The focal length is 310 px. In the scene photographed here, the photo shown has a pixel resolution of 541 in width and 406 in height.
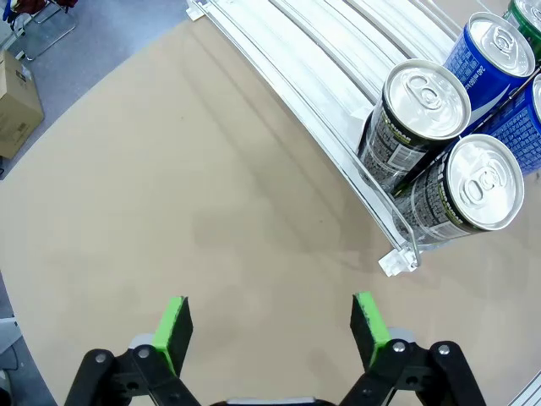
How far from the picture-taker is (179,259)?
0.27 metres

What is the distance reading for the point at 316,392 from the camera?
234mm

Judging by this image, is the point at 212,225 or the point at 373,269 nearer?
the point at 373,269

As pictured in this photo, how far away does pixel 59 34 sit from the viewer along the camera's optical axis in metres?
1.57

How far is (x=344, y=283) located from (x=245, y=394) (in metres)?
0.14

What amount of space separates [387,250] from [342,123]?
4.74 inches

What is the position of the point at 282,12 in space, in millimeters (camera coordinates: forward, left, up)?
(305, -13, 225)

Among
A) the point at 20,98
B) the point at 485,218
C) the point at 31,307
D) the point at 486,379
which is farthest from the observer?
the point at 20,98

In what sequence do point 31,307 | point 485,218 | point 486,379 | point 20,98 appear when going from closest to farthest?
point 485,218 → point 486,379 → point 31,307 → point 20,98

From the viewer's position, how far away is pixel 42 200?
30.5cm

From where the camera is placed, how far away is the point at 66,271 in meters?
0.28

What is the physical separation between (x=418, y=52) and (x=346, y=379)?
0.34 meters

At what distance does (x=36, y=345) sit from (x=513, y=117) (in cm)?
52.2

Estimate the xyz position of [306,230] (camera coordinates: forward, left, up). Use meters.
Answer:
(0.262, -0.030, -0.021)

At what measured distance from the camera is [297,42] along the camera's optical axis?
29.0 cm

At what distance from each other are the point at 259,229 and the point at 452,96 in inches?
7.35

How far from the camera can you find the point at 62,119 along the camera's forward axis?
0.32m

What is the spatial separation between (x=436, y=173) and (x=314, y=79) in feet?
0.58

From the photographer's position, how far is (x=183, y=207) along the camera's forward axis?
0.28 meters

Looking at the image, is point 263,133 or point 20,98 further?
point 20,98

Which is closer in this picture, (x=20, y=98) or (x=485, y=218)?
(x=485, y=218)

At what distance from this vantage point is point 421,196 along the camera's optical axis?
0.565 ft

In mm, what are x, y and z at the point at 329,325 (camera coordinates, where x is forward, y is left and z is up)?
(245, -49, -102)
